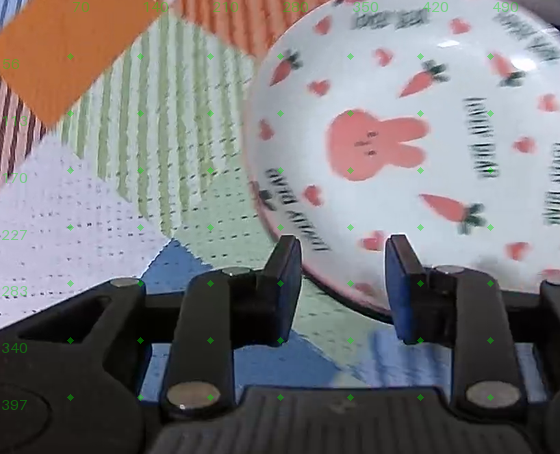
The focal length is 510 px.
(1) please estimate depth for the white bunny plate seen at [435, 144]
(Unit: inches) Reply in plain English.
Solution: 10.5 inches or so.
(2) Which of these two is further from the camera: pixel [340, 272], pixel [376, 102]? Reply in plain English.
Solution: Pixel [376, 102] sits farther back.
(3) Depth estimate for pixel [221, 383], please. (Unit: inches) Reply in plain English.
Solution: It's 2.8 inches away.
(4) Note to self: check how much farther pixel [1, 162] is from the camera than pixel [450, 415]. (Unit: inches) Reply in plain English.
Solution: By about 10.0 inches.
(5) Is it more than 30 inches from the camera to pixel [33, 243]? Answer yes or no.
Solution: No.
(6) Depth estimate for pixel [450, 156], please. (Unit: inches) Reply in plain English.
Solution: Close to 10.4 inches.
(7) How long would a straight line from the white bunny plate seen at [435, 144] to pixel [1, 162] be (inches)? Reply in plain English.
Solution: It's about 11.1 inches.
